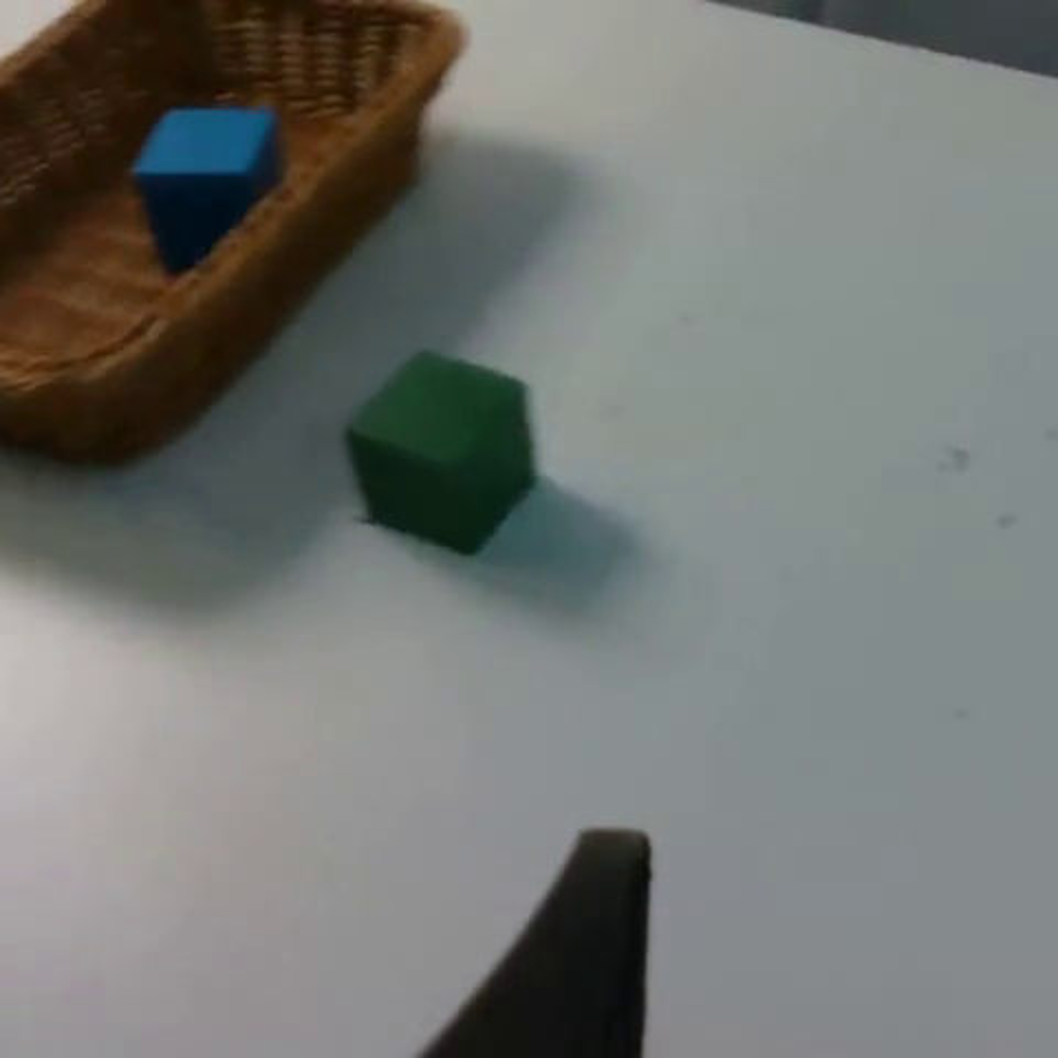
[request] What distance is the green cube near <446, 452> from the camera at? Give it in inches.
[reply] 19.0
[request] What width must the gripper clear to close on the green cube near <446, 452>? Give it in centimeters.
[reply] 7.8
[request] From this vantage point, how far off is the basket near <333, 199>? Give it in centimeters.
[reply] 59.7
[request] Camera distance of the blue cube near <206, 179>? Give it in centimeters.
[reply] 57.7
